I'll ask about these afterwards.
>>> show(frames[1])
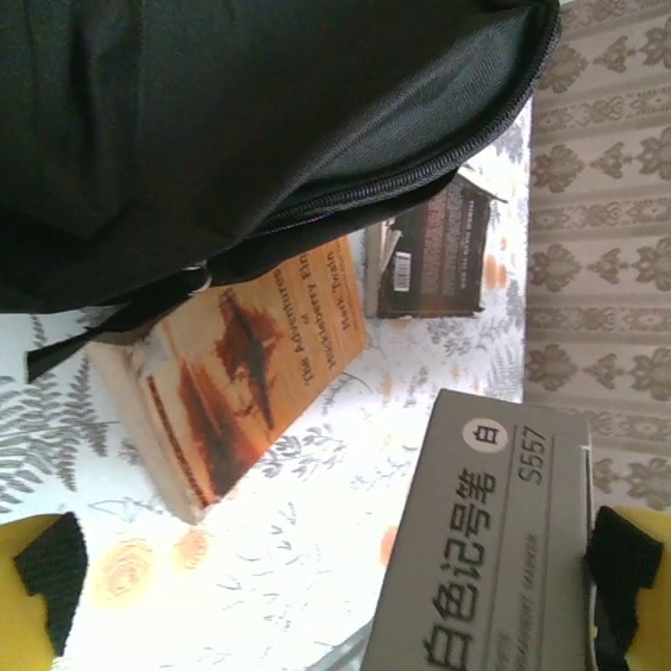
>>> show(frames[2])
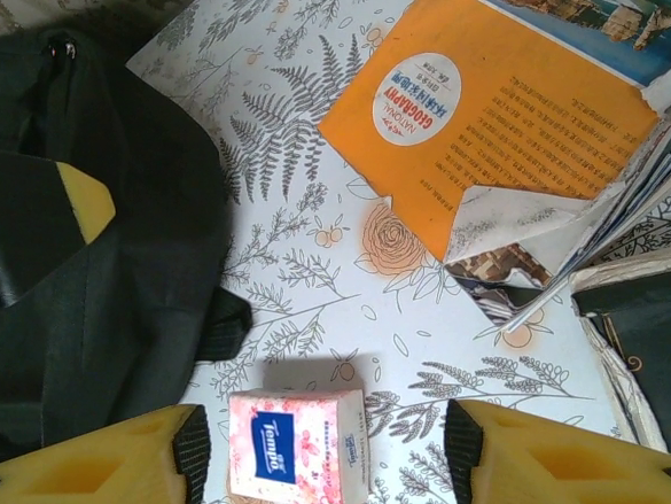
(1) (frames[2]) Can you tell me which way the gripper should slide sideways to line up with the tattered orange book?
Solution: right
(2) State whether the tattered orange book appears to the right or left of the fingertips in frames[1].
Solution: left
